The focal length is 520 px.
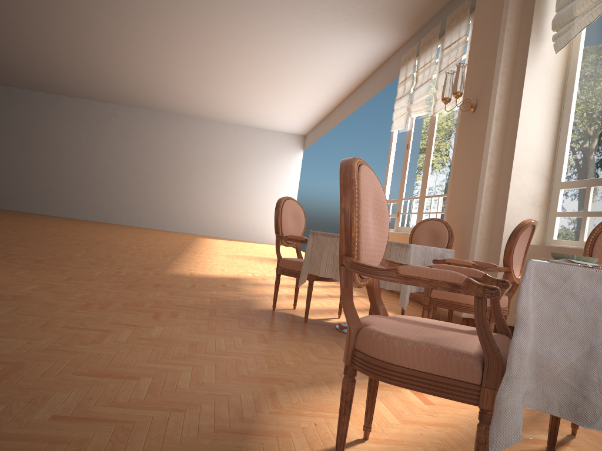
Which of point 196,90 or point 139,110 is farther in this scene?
point 139,110

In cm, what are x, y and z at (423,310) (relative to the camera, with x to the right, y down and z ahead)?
(78, 50, 331)

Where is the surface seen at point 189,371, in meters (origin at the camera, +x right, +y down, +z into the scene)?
(-0.48, 0.61, 2.26)

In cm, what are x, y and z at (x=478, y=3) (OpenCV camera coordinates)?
(163, -210, 479)

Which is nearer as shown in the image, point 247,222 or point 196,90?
point 196,90

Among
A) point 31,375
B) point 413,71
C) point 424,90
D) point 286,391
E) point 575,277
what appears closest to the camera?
point 575,277

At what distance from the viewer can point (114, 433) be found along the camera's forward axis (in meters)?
1.55

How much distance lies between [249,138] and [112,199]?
5.11 metres

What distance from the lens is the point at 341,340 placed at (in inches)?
132

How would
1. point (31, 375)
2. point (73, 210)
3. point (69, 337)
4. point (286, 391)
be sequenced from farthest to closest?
point (73, 210) → point (69, 337) → point (286, 391) → point (31, 375)

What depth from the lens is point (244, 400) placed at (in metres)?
1.99

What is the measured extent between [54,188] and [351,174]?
1790 centimetres

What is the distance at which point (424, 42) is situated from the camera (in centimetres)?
737

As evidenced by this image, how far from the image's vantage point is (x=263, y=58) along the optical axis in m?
10.6

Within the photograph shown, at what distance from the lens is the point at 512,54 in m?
4.30

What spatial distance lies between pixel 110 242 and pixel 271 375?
24.1ft

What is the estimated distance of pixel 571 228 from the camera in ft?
12.7

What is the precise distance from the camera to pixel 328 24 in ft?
27.6

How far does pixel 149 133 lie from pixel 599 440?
17407 millimetres

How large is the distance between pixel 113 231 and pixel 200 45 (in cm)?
509

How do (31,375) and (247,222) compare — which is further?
(247,222)

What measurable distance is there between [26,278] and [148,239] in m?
7.50

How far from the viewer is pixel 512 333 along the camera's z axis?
416 centimetres
